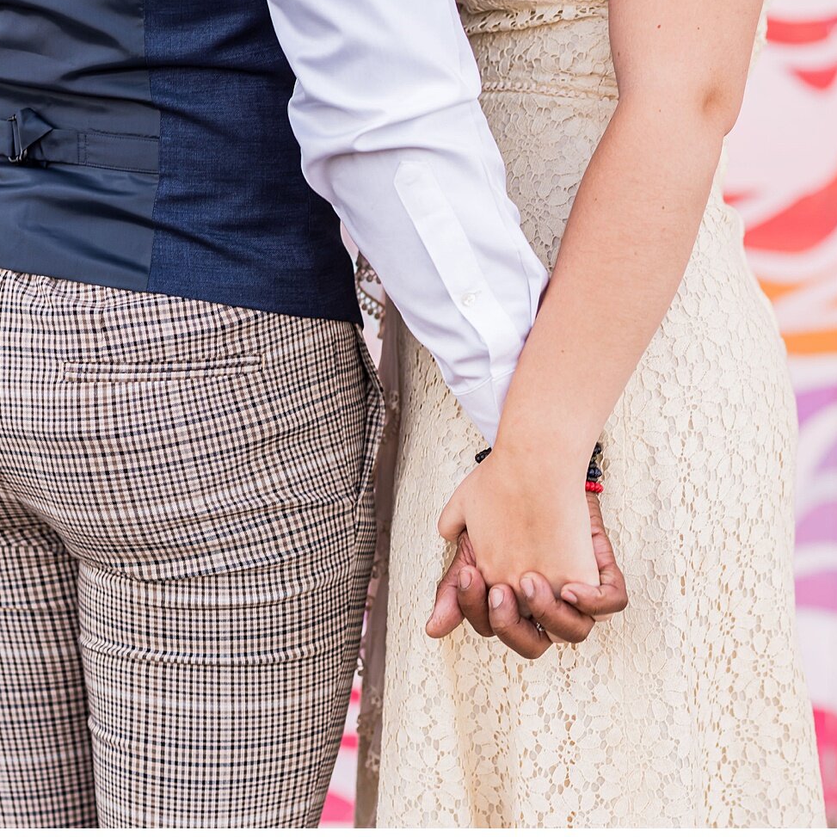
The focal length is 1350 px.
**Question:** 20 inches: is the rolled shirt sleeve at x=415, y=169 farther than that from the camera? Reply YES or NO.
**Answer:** YES

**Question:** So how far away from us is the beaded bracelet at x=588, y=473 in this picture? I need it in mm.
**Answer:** It's about 1036 millimetres away.

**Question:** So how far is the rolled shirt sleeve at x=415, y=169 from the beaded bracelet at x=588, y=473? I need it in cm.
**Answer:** Around 26.8 centimetres, point to point.

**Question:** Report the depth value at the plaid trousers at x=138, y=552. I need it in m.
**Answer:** 1.054 metres, roughly.

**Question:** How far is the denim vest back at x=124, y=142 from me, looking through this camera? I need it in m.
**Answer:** Close to 1.018 metres.

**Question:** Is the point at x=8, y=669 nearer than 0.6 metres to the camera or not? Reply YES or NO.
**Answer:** NO

